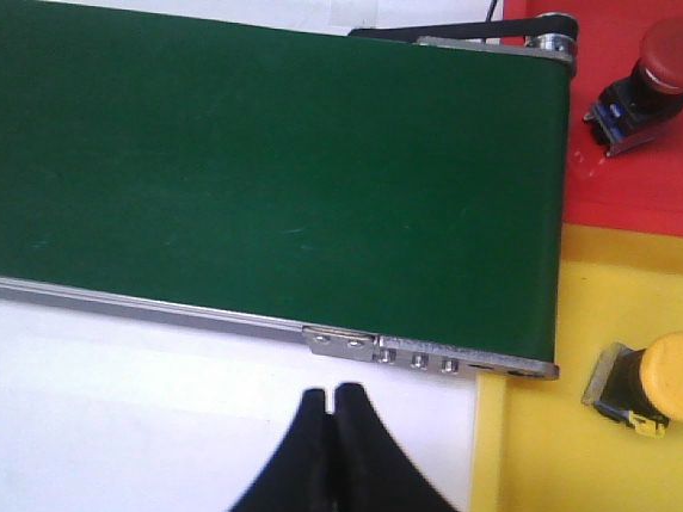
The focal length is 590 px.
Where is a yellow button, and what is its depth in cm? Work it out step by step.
Position in the image: (678, 363)
Edges: (677, 333), (677, 419)
Span in pixels = 419 − 333 = 86 px
Actual span ≈ 3.6 cm
Distance = focal length × actual span ÷ span in pixels = 590 × 3.6 ÷ 86 = 24.7 cm
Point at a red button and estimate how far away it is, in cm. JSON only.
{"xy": [678, 44], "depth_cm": 28.4}
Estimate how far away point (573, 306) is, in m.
0.329
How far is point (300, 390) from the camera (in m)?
0.323
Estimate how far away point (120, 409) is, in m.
0.323
